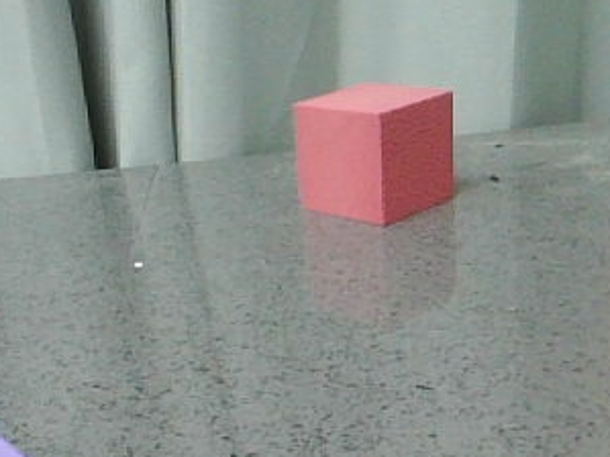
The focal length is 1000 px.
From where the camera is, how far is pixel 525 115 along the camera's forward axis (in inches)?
28.13

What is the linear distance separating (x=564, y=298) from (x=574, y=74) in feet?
1.163

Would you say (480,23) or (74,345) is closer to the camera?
(74,345)

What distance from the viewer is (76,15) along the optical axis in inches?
28.04

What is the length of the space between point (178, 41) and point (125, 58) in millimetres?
37

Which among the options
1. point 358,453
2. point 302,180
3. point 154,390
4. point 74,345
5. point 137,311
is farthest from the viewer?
point 302,180

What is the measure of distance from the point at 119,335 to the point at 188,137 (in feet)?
0.971

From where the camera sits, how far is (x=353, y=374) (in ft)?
1.224

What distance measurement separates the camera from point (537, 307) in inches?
16.52

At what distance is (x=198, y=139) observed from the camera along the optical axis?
69.5cm

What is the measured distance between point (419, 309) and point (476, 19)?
324 millimetres

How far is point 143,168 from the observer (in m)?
0.675

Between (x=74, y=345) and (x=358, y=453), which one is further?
(x=74, y=345)

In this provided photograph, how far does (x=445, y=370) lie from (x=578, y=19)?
0.428 metres

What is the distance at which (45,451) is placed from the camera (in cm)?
33.3

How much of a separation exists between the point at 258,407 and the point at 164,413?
34 mm

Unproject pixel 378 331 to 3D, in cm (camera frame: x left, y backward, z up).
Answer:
(-3.0, -40.7, -4.2)

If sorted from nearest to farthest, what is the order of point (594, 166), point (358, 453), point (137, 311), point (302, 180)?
point (358, 453) < point (137, 311) < point (302, 180) < point (594, 166)

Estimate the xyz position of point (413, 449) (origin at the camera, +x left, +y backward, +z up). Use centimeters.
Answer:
(-3.5, -32.1, -7.1)

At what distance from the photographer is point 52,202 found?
619 millimetres

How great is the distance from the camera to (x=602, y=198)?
0.545 m

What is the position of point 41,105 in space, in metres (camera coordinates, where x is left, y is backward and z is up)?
(0.180, -0.683, 0.084)

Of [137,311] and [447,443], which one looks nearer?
[447,443]
